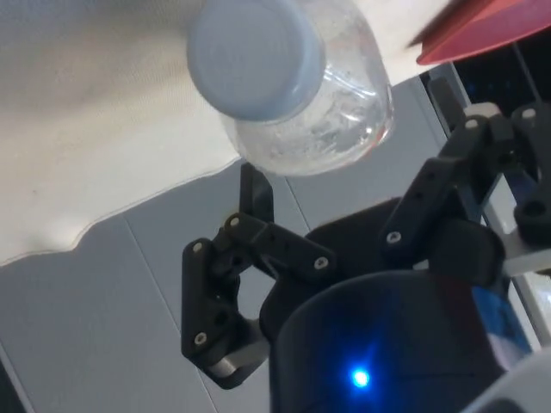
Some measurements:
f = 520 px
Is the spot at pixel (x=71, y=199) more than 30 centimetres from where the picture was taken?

Yes.

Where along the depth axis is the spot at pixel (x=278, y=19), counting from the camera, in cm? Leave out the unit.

12.5

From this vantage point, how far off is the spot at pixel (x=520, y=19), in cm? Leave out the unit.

47.5

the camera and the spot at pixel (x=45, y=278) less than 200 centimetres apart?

Yes.

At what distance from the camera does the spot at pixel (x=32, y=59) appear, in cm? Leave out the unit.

15.9

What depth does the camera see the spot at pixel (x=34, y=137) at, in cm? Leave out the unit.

23.3

